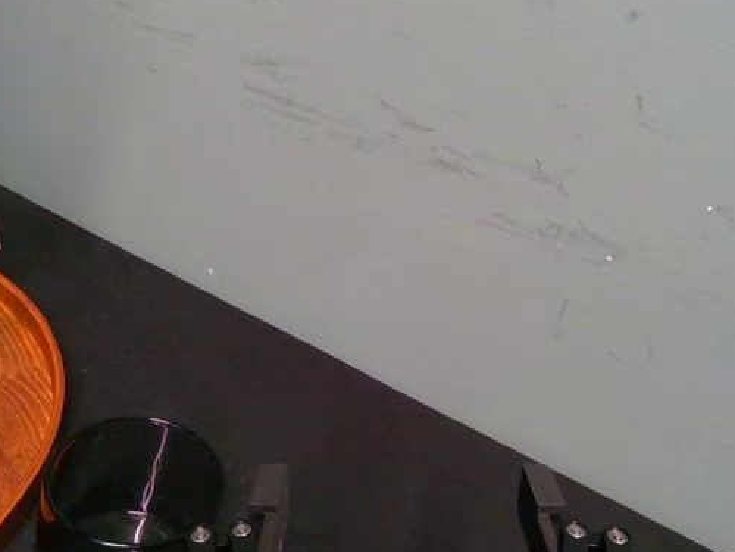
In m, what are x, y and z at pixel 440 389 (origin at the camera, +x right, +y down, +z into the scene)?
(0.055, 0.086, 0.435)

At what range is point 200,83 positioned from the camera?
1.403 feet

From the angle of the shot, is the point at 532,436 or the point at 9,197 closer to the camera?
the point at 532,436

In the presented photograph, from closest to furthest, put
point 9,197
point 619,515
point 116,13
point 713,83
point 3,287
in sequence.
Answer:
point 713,83 < point 3,287 < point 619,515 < point 116,13 < point 9,197

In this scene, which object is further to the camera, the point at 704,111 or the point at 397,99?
the point at 397,99

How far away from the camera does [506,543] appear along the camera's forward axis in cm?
32.8

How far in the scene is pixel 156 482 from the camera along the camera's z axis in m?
0.256

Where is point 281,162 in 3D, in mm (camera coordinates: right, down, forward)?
(-62, -81, 425)

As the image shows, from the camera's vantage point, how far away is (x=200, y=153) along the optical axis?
17.47 inches

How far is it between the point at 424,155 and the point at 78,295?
0.256 metres

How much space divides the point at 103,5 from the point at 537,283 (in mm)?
370

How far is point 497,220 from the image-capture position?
0.389 m

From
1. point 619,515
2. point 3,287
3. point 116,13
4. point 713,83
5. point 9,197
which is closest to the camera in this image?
point 713,83

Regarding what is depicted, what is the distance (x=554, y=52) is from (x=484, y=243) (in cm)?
12.6

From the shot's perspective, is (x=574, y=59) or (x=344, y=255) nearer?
(x=574, y=59)

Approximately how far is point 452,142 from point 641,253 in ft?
0.467

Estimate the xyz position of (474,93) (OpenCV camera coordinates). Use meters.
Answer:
(0.068, -0.115, 0.372)

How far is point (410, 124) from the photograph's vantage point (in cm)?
39.0

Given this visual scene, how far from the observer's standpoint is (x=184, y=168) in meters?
0.451

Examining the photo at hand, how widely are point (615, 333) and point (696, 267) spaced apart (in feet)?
0.215

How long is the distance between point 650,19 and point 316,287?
0.277 m

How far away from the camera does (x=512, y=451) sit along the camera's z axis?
413mm

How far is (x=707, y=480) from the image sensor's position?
394mm
